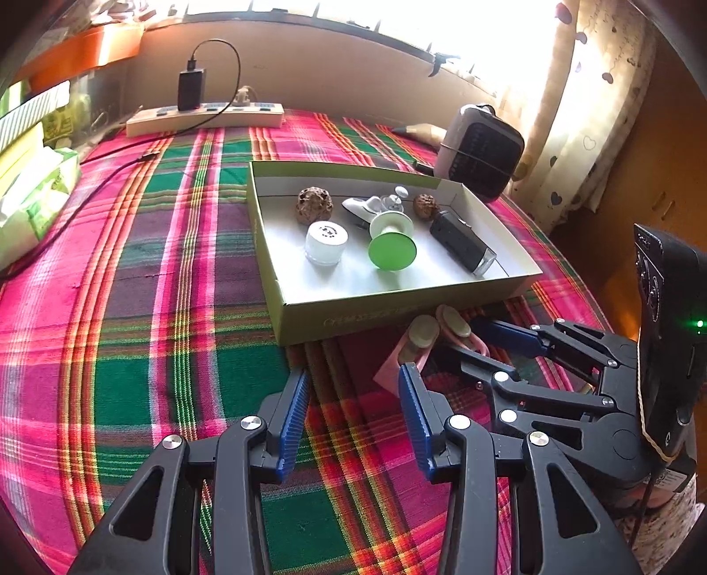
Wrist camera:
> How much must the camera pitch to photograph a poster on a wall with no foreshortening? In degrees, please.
46
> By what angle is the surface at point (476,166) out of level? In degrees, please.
88
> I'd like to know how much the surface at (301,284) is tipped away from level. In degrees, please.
0
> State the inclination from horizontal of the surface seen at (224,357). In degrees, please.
0
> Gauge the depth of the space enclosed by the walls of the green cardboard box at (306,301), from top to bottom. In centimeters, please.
3.6
